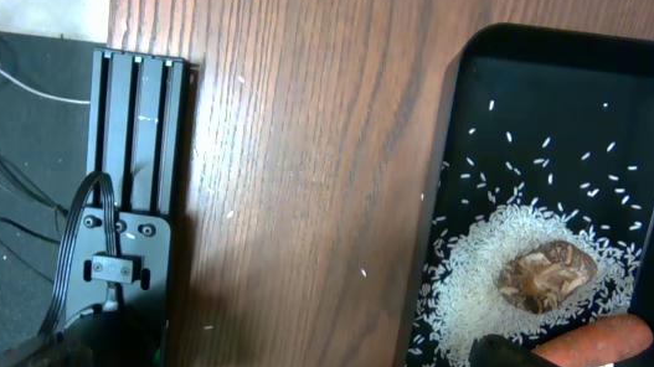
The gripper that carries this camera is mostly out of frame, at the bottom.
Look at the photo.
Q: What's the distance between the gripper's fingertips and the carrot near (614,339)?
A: 29.9 cm.
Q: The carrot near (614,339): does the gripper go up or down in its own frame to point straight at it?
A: Down.
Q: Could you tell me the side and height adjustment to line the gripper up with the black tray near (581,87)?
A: 20.4 cm to the right / 3.2 cm up.
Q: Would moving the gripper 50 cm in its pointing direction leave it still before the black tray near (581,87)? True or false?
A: False.
